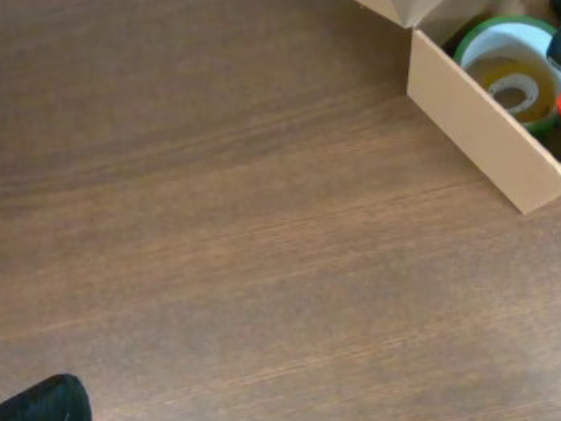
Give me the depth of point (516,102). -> Approximately 393 millimetres.
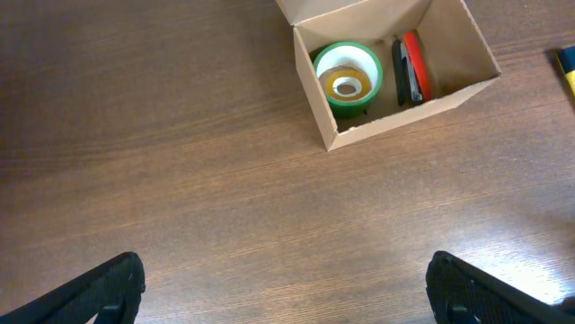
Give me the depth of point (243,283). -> Approximately 384 millimetres.
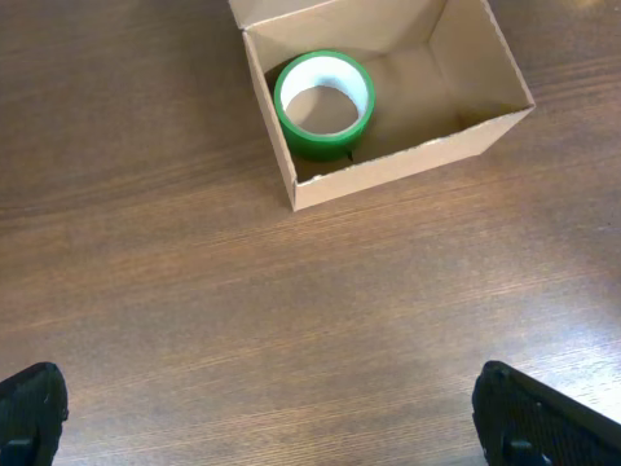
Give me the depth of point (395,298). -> Approximately 400 millimetres.
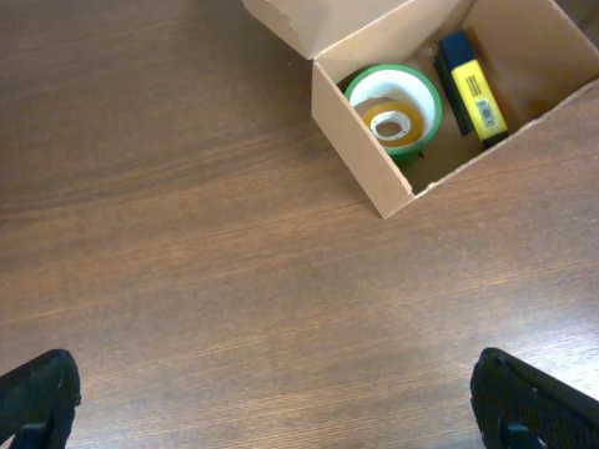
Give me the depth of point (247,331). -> Approximately 390 millimetres.
